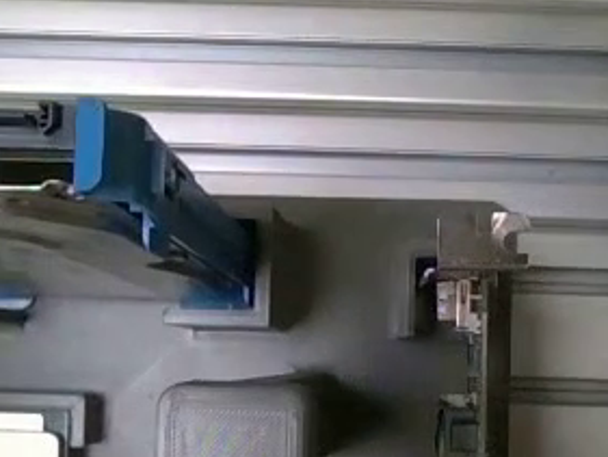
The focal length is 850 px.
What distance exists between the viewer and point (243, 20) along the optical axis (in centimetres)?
32.7

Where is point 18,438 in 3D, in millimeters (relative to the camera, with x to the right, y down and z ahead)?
(-95, 70, 289)

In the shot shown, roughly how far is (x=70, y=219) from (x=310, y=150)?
156mm

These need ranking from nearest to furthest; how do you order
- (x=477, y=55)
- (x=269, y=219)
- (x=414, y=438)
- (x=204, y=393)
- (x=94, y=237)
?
(x=204, y=393)
(x=94, y=237)
(x=269, y=219)
(x=414, y=438)
(x=477, y=55)

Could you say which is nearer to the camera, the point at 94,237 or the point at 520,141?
the point at 94,237

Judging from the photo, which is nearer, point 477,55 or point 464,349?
point 464,349

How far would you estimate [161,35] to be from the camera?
12.95 inches

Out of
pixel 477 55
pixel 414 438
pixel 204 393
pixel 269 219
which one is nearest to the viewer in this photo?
pixel 204 393

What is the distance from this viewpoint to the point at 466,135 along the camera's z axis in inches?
12.23

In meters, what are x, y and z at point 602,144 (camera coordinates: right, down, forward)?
(0.108, -0.031, 0.305)

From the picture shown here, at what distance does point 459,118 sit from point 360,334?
87 mm

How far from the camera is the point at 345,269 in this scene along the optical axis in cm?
30.2

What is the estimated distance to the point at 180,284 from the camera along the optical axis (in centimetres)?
25.5

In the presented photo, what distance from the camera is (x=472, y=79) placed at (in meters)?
0.314

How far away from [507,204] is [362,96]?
0.216ft

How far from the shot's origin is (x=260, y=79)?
1.058 feet

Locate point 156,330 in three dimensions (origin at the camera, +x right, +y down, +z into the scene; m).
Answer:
(-0.051, 0.036, 0.305)

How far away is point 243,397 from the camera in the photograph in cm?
15.8

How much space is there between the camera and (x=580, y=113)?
12.10 inches

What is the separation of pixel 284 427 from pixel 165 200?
0.052 metres

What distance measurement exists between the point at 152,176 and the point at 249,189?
15.6 cm

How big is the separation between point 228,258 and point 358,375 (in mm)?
77

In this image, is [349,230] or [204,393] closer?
[204,393]
